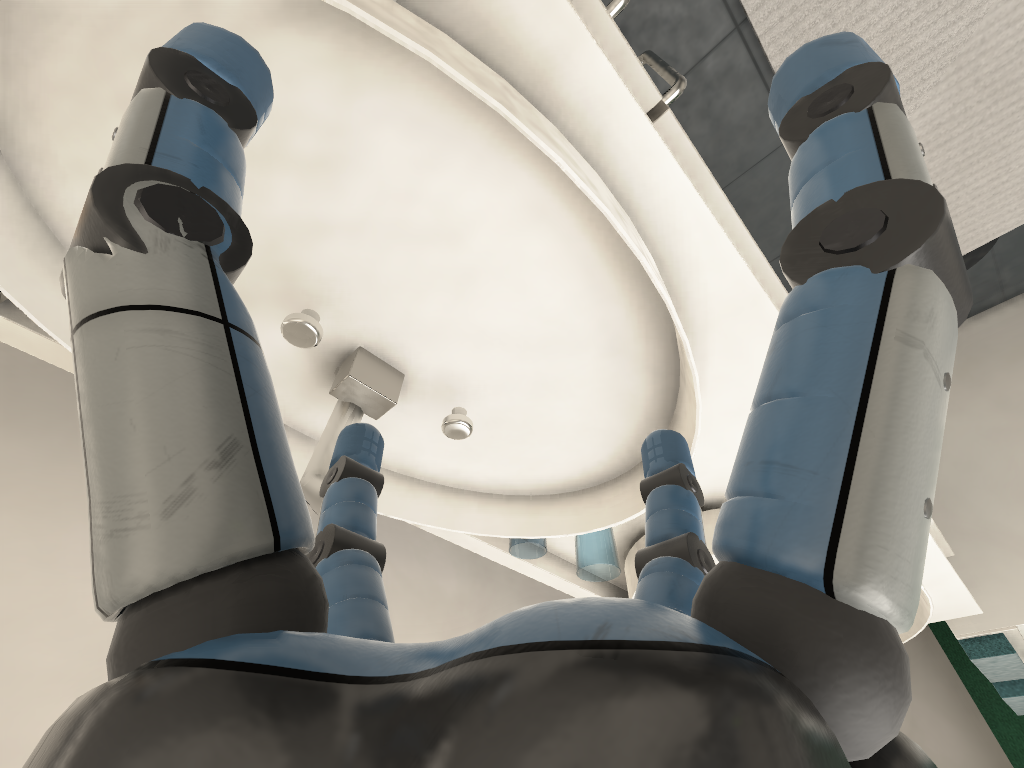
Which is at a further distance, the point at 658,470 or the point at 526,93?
the point at 526,93

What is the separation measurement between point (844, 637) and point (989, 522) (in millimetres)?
1719

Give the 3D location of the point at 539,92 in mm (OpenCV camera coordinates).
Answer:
(20, -207, 316)

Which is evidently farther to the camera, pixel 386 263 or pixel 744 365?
pixel 744 365

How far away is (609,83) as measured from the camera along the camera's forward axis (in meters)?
0.311

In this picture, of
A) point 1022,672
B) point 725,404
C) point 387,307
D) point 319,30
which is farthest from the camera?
point 1022,672

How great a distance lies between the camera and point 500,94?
0.866 ft

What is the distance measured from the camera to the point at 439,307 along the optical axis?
17.36 inches

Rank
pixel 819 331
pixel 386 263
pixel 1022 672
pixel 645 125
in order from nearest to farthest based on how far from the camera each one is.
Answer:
pixel 819 331
pixel 645 125
pixel 386 263
pixel 1022 672

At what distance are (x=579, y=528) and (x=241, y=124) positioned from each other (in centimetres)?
59.6

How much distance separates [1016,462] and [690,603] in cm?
172.4

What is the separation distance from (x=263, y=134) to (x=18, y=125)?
0.173 meters

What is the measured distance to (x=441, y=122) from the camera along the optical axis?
325 millimetres

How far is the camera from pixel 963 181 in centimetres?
114.5

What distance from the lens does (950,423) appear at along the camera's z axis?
1.349 metres

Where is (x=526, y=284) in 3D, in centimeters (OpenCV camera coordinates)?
(1.4, -9.4, 42.1)

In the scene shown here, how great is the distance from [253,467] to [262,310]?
0.465 m

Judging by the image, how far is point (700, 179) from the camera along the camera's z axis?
461mm

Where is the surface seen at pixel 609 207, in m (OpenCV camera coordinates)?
(0.066, -0.119, 0.299)

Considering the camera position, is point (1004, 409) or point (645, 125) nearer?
point (645, 125)

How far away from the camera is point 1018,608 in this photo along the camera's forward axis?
1.068 meters

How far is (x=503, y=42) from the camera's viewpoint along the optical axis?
0.296 m

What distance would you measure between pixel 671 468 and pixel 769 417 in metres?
0.112
